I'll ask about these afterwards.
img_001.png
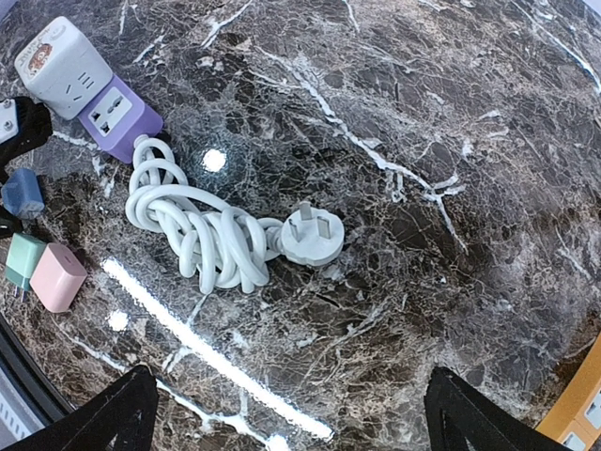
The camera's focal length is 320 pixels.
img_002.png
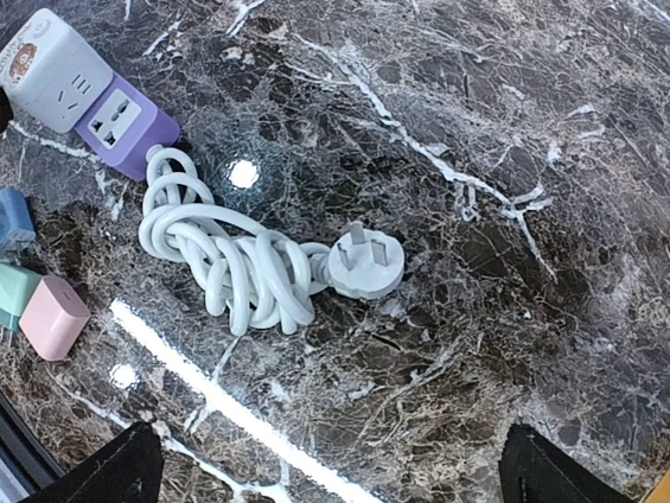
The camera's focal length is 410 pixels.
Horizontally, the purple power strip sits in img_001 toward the left.
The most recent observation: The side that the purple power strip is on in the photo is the left.
